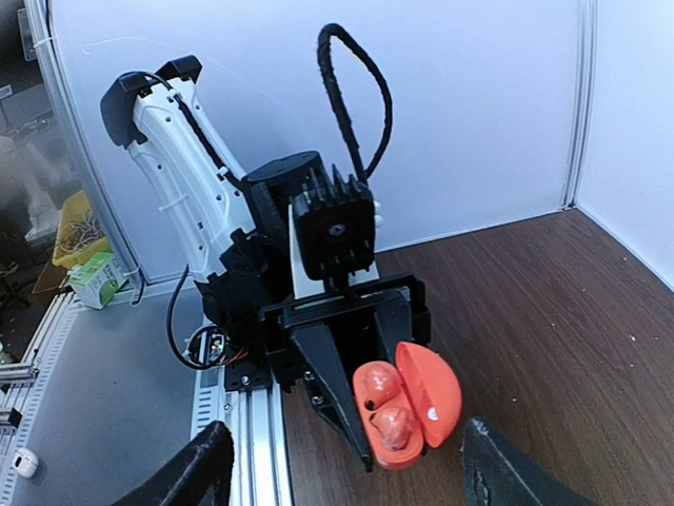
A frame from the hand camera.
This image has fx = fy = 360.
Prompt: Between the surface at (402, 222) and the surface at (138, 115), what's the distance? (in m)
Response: 0.549 meters

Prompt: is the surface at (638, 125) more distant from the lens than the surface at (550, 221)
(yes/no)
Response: no

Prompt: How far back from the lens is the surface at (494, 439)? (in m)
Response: 0.075 meters

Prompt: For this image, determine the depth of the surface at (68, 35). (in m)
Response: 0.395 meters

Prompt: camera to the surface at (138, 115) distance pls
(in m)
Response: 0.296 meters

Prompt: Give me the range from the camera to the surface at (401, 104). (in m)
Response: 0.592 meters

